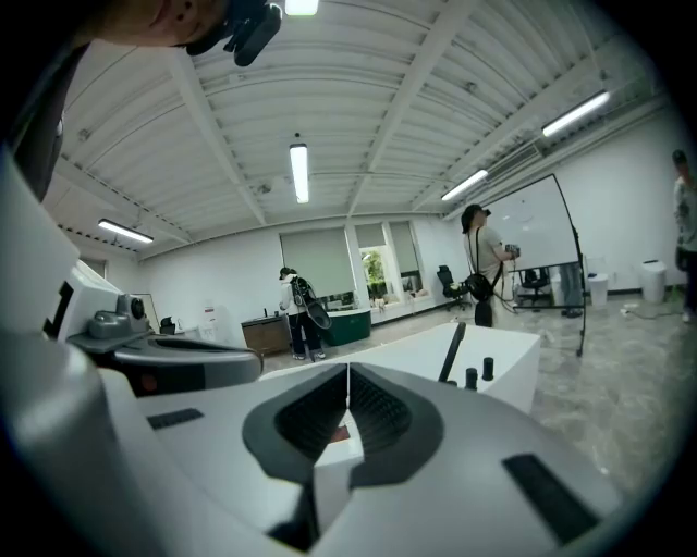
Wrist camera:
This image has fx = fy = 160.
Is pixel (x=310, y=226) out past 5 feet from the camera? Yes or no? yes
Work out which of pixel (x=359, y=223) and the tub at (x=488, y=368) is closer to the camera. tub at (x=488, y=368)
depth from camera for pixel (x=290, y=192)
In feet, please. 8.6
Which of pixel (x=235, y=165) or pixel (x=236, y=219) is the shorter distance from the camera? pixel (x=235, y=165)
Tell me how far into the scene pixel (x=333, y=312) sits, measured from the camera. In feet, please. 9.8
